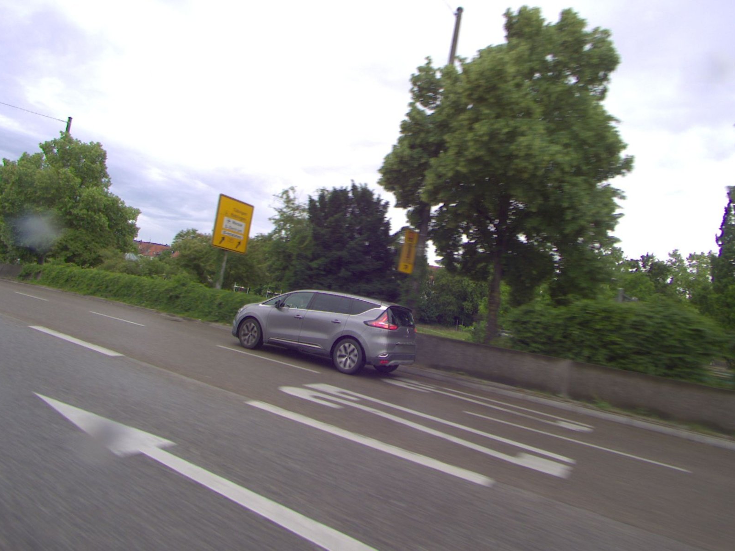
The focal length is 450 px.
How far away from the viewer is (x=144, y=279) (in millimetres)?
19516

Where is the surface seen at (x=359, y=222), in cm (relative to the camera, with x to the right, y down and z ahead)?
(-29, -178, 1573)

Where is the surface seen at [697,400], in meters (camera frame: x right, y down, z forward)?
(6.63, 2.41, 9.05)

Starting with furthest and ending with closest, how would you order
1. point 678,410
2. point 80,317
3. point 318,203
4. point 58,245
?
point 58,245
point 318,203
point 80,317
point 678,410

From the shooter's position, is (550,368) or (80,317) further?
(80,317)

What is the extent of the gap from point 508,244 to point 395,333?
286 inches

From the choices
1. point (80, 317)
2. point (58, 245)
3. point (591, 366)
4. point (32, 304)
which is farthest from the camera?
point (58, 245)

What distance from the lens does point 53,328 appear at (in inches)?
349

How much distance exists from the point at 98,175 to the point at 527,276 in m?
28.0

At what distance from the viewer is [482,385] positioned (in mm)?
10466

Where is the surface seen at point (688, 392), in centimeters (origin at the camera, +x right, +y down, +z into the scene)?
(653, 230, 915)

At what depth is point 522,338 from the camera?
11.5 m

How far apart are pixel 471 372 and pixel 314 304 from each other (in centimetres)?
425

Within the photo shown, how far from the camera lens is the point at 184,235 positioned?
2089cm

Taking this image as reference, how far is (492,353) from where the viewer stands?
36.7 feet

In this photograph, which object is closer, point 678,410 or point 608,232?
point 678,410

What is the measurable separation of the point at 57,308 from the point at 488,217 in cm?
1364

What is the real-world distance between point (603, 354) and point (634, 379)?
3.04ft

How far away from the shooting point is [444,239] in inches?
676

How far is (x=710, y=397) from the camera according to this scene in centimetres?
898

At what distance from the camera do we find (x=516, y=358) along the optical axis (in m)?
10.9

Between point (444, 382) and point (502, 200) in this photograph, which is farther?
point (502, 200)

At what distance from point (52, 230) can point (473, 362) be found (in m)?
28.4
